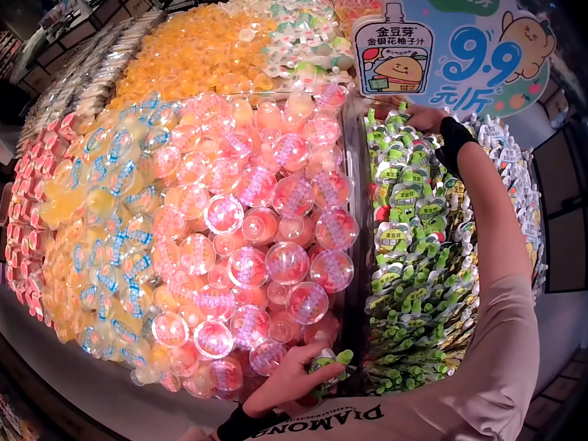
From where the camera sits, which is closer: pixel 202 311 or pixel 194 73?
pixel 202 311

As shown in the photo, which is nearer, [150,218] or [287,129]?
[150,218]

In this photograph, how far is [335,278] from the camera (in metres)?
0.391

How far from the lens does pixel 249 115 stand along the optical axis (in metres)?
0.489

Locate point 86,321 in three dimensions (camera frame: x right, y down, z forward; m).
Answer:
(-0.522, 0.272, 0.396)

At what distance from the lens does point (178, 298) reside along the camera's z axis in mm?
393

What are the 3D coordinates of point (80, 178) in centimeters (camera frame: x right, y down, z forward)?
(-44.8, -9.1, 34.8)

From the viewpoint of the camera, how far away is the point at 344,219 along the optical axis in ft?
1.328

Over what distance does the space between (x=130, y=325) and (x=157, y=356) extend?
9.7 cm

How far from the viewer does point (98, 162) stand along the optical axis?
0.365 meters

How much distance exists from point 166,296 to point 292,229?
10.99 inches

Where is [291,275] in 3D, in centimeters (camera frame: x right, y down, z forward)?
(-0.2, 9.3, 39.8)

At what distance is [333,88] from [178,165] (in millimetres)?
376

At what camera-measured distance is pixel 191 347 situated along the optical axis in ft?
1.384

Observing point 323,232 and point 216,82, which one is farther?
point 216,82

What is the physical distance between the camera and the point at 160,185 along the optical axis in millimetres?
491

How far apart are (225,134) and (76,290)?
53.4 cm

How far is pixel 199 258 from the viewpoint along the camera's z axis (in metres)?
0.406

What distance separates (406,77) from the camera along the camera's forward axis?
1.354ft

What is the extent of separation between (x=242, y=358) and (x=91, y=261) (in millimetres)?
410

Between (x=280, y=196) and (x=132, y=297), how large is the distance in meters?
0.355
